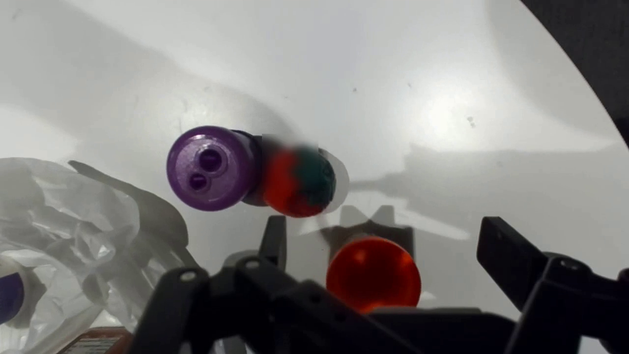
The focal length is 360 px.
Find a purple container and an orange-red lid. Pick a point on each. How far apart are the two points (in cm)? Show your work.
Purple container: at (214, 156), depth ~ 18.6 cm
Orange-red lid: at (372, 279), depth ~ 18.9 cm
Offset across the image ~ 10.4 cm
Depth offset = 18.9 - 18.6 = 0.3 cm
Distance = sqrt(offset across the image**2 + depth offset**2) = sqrt(10.4**2 + 0.3**2) = 10.4 cm
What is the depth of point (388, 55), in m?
0.23
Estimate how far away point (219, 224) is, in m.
0.25
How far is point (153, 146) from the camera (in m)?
0.24
